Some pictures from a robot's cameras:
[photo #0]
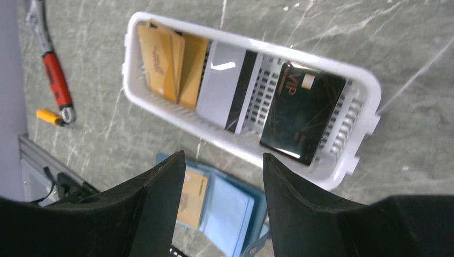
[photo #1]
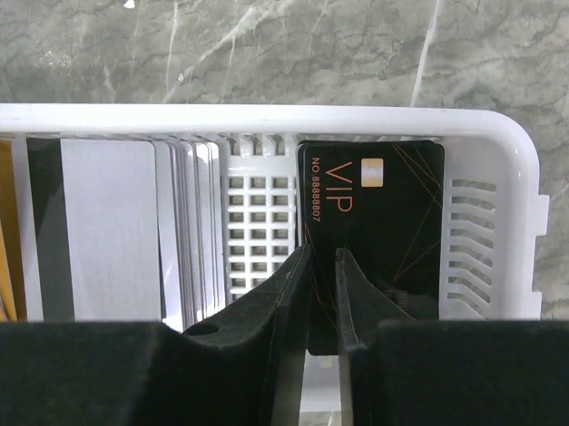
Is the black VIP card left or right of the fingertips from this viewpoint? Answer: right
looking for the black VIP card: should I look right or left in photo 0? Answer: right
